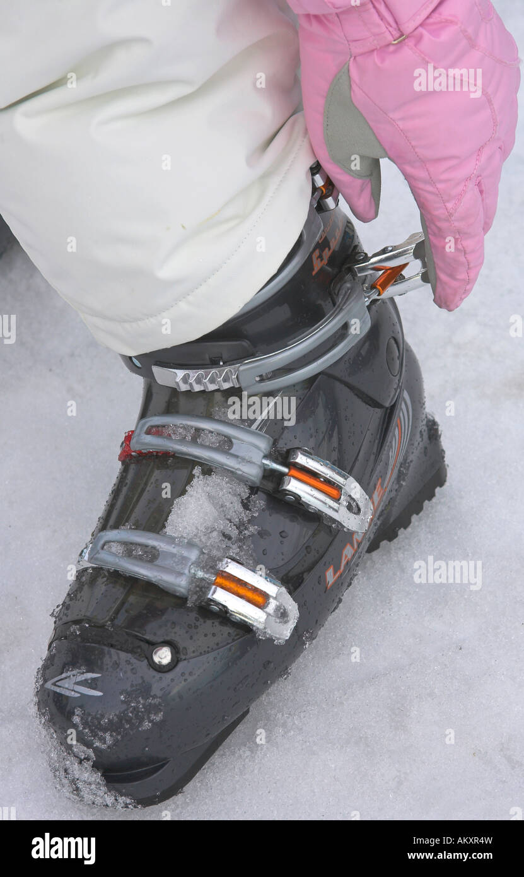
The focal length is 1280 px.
How far into the scene is the metal buckle at (x=258, y=460), counting from the camera?
76.1cm.

how much behind the upper boot buckle at (x=327, y=491) is pixel (x=99, y=450)
23.4cm.

I'd like the distance from the camera to the ski boot at (x=244, y=508).
76.9cm.

Estimate the camera's range to pixel (x=314, y=72).
68.8cm.

Please report the distance between the lens and pixel (x=199, y=561).
74.9cm.

distance camera pixel (x=319, y=36)
67.0cm.

